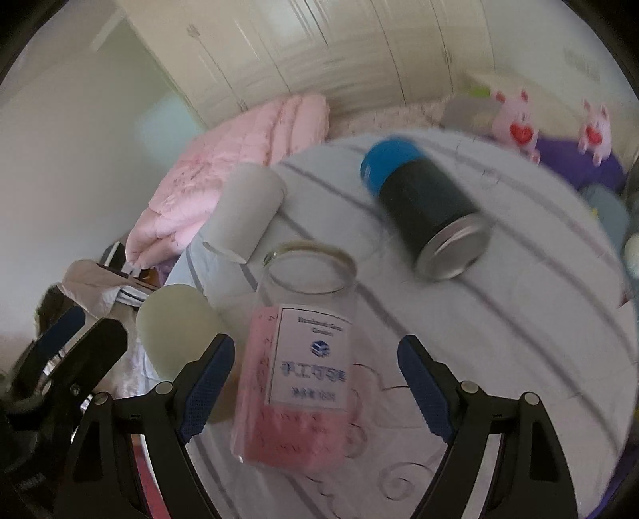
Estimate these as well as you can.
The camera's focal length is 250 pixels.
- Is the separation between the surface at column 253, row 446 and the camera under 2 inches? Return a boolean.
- false
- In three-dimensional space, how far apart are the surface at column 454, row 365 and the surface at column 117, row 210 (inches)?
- 111.0 inches
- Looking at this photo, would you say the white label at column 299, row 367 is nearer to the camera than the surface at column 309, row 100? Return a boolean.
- true
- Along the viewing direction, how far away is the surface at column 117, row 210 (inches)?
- 73.4 inches
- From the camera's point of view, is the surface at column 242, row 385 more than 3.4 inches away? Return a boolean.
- true
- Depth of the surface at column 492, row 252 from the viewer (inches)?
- 6.2 inches
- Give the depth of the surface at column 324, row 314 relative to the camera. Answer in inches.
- 5.1 inches
